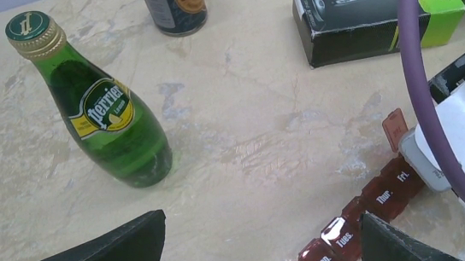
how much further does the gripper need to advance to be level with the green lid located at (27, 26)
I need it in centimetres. 11.2cm.
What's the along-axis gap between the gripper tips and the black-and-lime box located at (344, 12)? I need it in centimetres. Around 30.2cm forward.
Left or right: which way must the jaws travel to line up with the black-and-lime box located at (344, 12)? Right!
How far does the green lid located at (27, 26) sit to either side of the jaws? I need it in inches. Should be 5.5in left.
